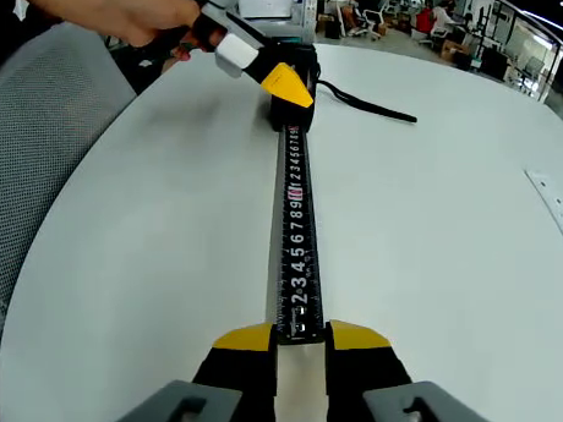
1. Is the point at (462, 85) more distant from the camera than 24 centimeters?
yep
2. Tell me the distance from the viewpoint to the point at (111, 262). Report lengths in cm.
16.3 centimeters from the camera.
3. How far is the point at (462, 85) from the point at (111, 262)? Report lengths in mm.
Approximately 662 millimeters.
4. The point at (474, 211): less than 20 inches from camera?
yep
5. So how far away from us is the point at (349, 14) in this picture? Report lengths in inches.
Its depth is about 123.8 inches.
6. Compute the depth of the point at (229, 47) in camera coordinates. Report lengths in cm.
Estimated at 18.5 centimeters.
